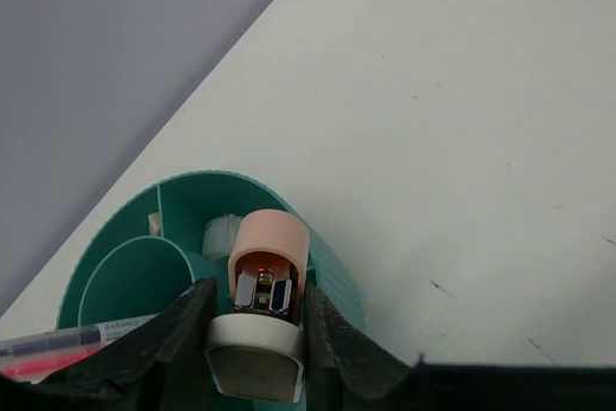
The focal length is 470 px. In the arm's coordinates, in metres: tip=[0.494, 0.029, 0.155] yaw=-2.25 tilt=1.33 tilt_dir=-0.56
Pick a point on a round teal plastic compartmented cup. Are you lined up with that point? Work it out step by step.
Round teal plastic compartmented cup: at (209, 178)
Where the gripper would land if lowered straight down: (259, 297)
Gap right in the picture ≈ -0.052 m
Gap up in the picture ≈ 0.080 m
Picture right, in the arm's axes = (cos(yaw), sin(yaw)) = (cos(-2.25), sin(-2.25)) = (-0.628, -0.778)
Picture up, in the arm's axes = (-sin(yaw), cos(yaw)) = (0.778, -0.628)
Move = gap right × picture right + gap up × picture up = -0.052 × (-0.628, -0.778) + 0.080 × (0.778, -0.628) = (0.095, -0.010) m
New position = tip + move = (0.494, 0.029) + (0.095, -0.010) = (0.589, 0.019) m
Distance to move = √(0.095² + (-0.010)²) = 0.096 m
Lined up (within 0.02 m)? 0.096 ≥ 0.02, so no
